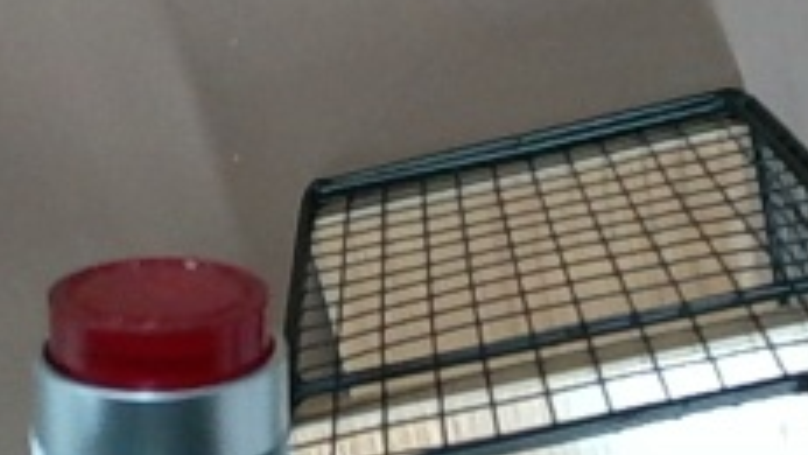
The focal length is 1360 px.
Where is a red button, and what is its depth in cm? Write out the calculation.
Pixel: (148, 327)
Edge pixels: (50, 325), (267, 325)
Apparent size = 267 - 50 = 217 px
Real size ≈ 2.2 cm
Depth = focal length * real size / apparent size = 1360 * 2.2 / 217 = 13.8 cm
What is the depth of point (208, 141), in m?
0.489
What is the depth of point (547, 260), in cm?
38.7
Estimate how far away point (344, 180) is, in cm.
48.7
